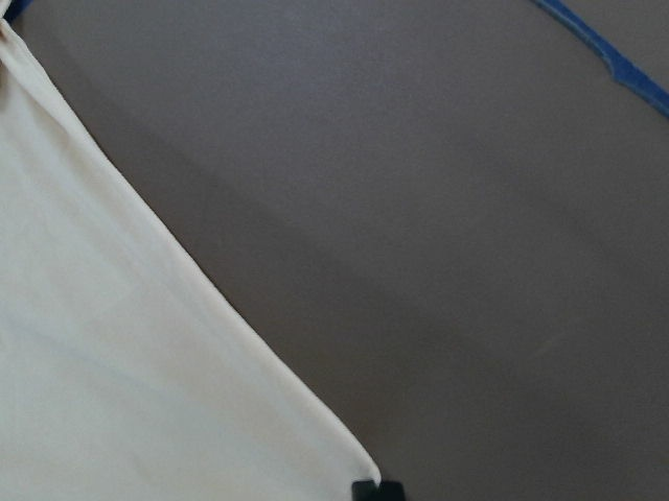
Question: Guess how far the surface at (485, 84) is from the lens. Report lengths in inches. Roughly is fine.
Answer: about 8 in

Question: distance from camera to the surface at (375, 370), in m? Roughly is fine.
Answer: about 0.20 m

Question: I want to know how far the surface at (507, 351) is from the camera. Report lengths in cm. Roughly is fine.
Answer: about 19 cm

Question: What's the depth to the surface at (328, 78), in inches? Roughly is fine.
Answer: about 9 in

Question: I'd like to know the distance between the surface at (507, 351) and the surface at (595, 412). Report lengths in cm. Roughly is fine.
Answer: about 4 cm

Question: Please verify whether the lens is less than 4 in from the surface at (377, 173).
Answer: nope

